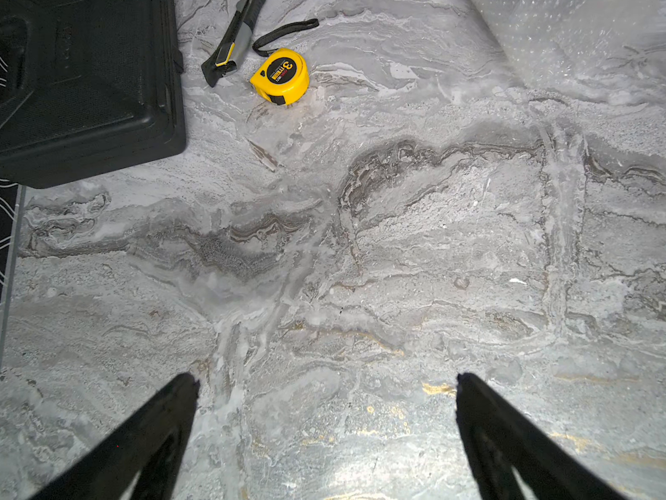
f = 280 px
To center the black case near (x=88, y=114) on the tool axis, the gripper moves 0.243m to the left and 0.061m up.
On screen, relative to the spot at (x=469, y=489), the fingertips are higher.
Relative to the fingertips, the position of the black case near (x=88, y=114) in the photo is higher.
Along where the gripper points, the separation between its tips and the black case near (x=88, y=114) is 0.244m.
